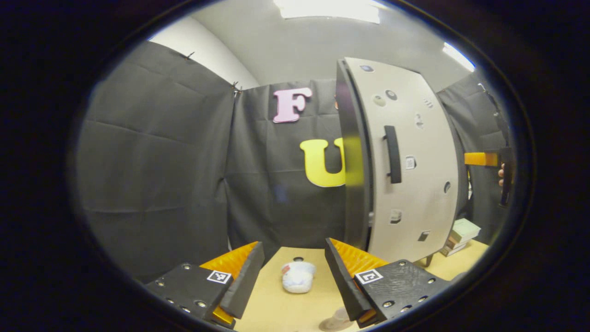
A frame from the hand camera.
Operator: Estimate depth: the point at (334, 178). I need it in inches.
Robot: It's 34.4 inches away.
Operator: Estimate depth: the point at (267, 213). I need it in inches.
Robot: It's 36.4 inches away.
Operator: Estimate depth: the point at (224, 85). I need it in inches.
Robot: It's 41.4 inches away.
